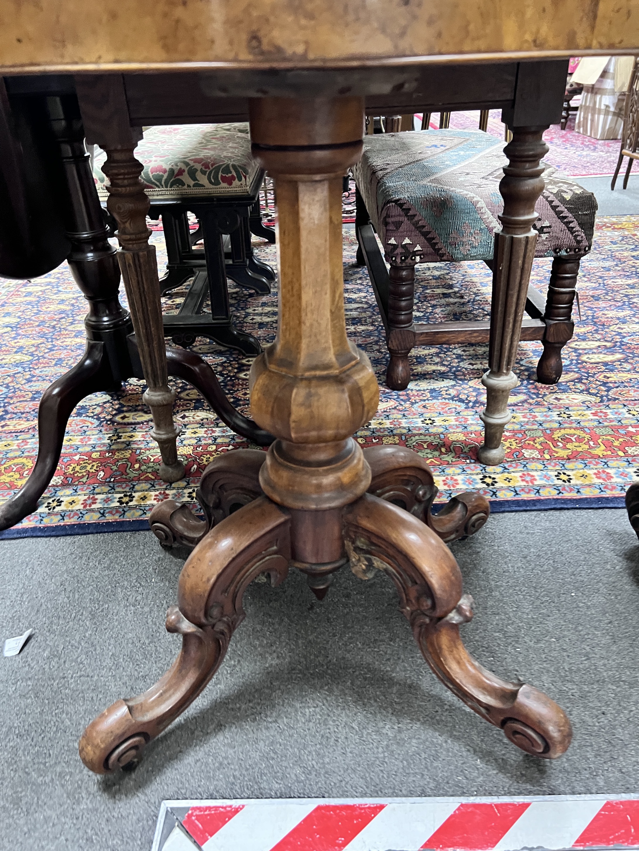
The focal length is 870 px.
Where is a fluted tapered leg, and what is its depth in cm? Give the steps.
Location: (143, 298)
Edges: (120, 150), (174, 479)
Size in the image = sqrt((174 - 120)**2 + (479 - 150)**2) = 333 px
Physical size ~ 54.0 cm
Distance from the camera = focal length * physical size / size in the image = 870 * 54.0 / 333 = 141.1 cm
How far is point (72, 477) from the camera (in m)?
1.55
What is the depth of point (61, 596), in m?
1.27
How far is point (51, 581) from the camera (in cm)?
129.7
